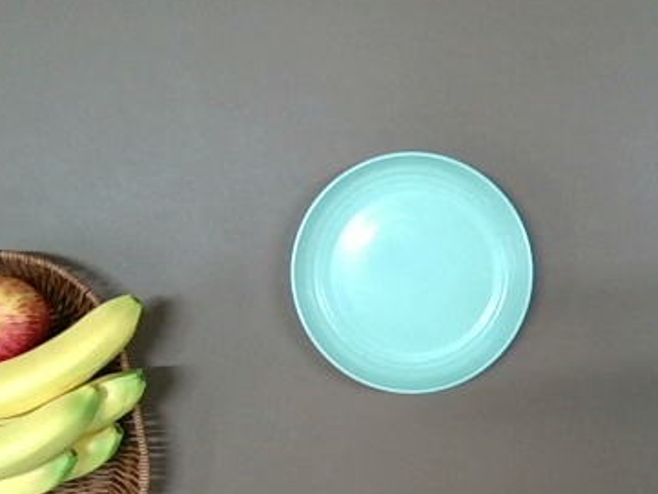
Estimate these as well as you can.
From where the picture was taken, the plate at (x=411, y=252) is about 600 millimetres away.
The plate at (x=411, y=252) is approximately 197 millimetres in width.
